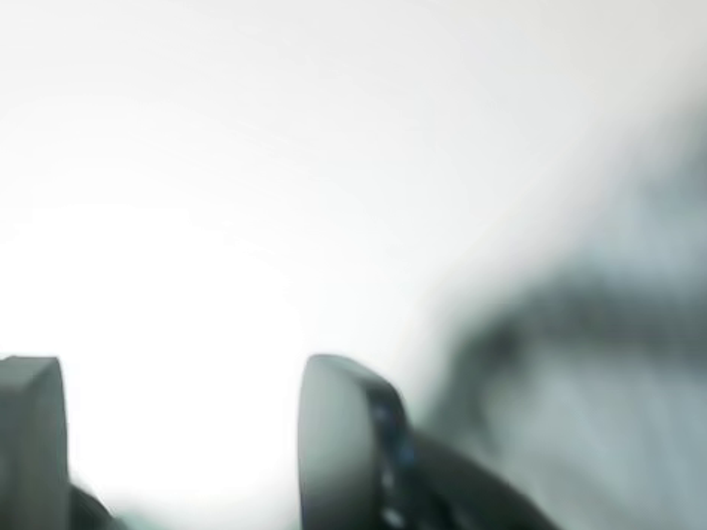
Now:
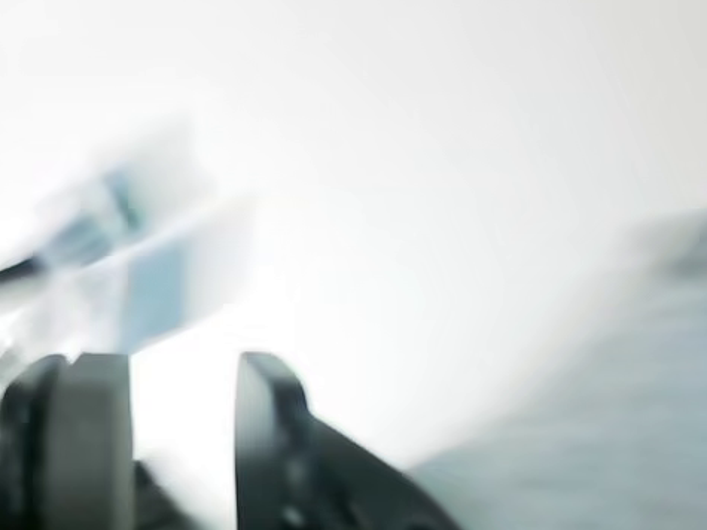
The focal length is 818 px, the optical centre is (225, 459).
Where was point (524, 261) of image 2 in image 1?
[393, 179]
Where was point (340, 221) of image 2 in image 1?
[201, 197]
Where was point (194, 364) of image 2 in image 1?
[102, 387]
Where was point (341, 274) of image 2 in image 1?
[217, 252]
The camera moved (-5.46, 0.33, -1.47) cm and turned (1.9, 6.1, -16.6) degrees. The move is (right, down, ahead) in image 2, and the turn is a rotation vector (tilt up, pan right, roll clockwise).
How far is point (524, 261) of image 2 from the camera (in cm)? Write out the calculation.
Same point in image 1: (393, 179)
Lens distortion: small
Without the rotation = (393, 179) rotated by (-1.9, -6.1, 16.6) degrees = (370, 259)
Disparity in x = 370 - 524 = -154 px
Pixels from centre = 370 - 225 = 145 px
Depth = (focal length × move right - pixels from centre × move ahead) / disparity = (818 × (-5.46) - 145 × (-1.47)) / (-154) = (-4466.28 - (-213.15)) / (-154) = -4253.13 / (-154) = 27.6 cm
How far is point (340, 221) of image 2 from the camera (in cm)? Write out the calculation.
Same point in image 1: (201, 197)
Lens distortion: small
Without the rotation = (201, 197) rotated by (-1.9, -6.1, 16.6) degrees = (187, 217)
Disparity in x = 187 - 340 = -153 px
Pixels from centre = 187 - 225 = -38 px
Depth = (focal length × move right - pixels from centre × move ahead) / disparity = (818 × (-5.46) - (-38) × (-1.47)) / (-153) = (-4466.28 - 55.86) / (-153) = -4522.14 / (-153) = 29.6 cm
